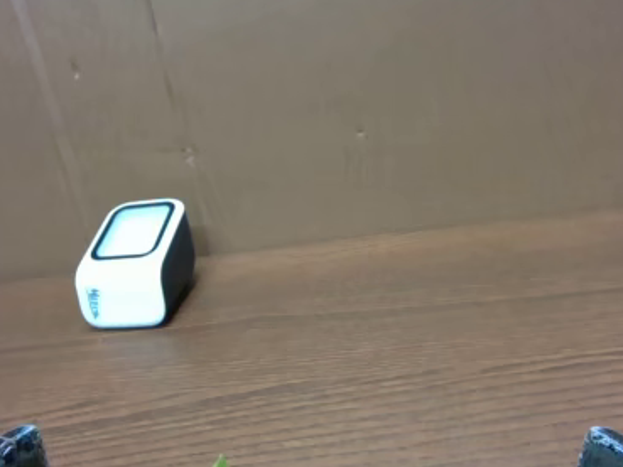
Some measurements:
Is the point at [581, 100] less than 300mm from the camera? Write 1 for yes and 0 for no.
0
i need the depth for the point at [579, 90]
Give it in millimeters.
565
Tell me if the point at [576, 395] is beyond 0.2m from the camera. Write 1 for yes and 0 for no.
1
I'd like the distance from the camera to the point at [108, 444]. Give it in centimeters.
37.6
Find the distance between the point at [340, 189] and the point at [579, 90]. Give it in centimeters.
26.8
